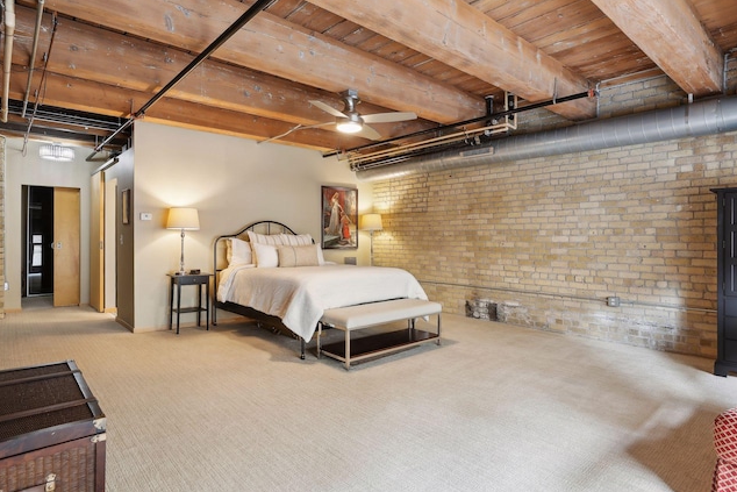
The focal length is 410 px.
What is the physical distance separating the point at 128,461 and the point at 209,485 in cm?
60

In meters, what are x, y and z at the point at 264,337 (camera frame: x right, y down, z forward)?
(-1.34, 1.18, 5.31)

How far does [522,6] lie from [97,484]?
383 cm

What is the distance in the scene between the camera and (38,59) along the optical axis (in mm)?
3454

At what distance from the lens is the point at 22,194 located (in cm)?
749

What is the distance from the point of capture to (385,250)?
811 centimetres

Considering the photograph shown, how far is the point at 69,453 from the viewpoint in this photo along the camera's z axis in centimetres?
130

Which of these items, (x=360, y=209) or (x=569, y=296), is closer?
(x=569, y=296)

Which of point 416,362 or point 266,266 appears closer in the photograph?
point 416,362

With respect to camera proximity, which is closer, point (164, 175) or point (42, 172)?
point (164, 175)

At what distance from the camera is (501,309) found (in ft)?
20.2

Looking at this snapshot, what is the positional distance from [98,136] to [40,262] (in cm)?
489

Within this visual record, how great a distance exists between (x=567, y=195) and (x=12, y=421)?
224 inches

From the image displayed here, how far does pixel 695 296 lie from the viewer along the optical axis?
4457 mm

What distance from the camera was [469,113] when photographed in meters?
5.34

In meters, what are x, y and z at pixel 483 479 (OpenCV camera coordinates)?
(0.60, 1.22, 2.15)

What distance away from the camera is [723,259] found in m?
3.81

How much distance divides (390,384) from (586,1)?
11.2 feet

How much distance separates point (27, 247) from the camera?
367 inches

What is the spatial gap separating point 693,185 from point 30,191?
40.7ft

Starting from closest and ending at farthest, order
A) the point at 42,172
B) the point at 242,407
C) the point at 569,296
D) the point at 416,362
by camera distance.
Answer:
the point at 242,407
the point at 416,362
the point at 569,296
the point at 42,172

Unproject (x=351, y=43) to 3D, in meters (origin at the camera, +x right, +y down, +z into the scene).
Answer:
(-0.16, -1.90, 3.87)

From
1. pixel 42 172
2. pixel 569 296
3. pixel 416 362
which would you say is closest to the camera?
pixel 416 362
